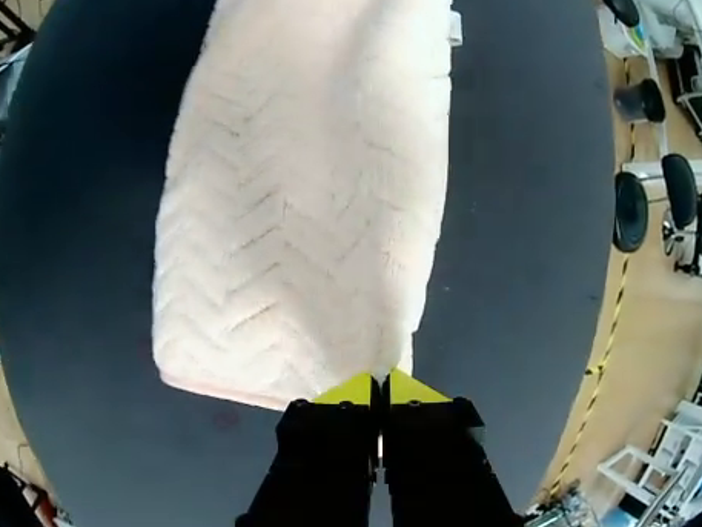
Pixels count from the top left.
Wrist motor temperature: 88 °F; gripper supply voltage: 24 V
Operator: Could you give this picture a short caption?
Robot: A robot gripper with yellow fingertips reaches the edge of a white towel on a dark table.
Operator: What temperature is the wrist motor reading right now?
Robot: The wrist motor temperature reads 88 °F.
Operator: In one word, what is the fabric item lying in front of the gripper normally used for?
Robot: Drying
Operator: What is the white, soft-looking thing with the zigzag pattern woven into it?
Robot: It is a white towel.
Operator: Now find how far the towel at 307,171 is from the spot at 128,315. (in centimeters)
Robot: 17.4
